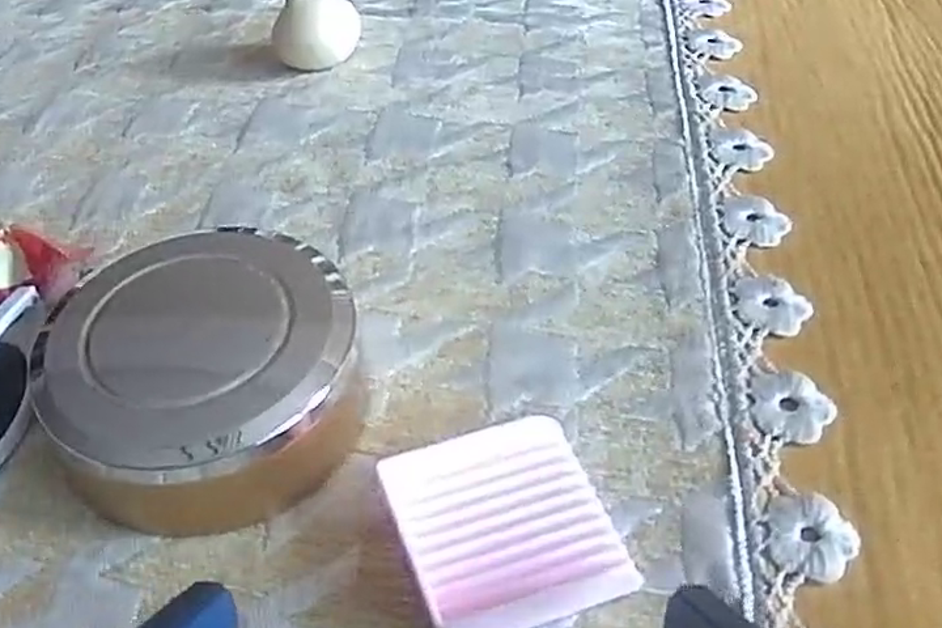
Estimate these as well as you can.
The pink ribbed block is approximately 4.1cm in width.
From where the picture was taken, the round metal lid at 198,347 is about 20.3cm away.
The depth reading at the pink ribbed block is 19.1cm.
